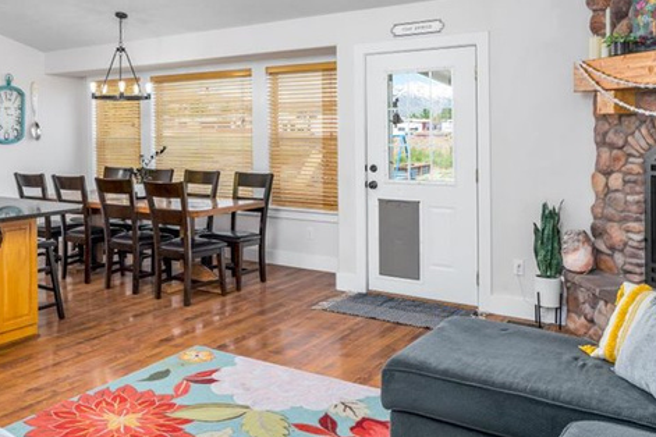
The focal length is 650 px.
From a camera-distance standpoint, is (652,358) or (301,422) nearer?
(652,358)

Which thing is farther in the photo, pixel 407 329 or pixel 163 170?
pixel 163 170

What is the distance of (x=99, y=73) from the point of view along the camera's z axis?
23.3 ft

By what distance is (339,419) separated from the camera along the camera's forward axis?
3225mm

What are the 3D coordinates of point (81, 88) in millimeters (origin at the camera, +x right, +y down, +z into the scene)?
(-3063, -1614, 7605)

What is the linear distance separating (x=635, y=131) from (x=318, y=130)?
9.14 ft

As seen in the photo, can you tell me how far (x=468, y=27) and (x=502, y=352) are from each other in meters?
2.98

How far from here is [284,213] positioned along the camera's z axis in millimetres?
6591

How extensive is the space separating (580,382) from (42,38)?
20.4 feet

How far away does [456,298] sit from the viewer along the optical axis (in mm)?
5315

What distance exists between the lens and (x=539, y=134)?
485 centimetres

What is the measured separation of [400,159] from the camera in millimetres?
5392

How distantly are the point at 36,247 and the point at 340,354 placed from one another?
2.10 metres

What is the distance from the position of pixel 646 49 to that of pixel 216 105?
402cm

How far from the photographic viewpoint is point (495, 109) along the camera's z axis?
4966mm

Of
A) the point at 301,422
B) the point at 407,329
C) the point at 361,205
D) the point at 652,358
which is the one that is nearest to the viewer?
the point at 652,358

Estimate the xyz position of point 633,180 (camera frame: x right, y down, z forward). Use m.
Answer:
(1.81, -0.26, 4.42)

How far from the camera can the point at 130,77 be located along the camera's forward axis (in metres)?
7.02

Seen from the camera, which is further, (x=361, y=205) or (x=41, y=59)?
(x=41, y=59)

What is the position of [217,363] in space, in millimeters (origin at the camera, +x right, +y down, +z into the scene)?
(-654, 827, 3812)

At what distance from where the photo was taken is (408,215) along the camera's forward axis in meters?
5.42

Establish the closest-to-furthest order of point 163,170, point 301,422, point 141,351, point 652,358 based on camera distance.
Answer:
1. point 652,358
2. point 301,422
3. point 141,351
4. point 163,170

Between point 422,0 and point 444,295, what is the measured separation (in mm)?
2262
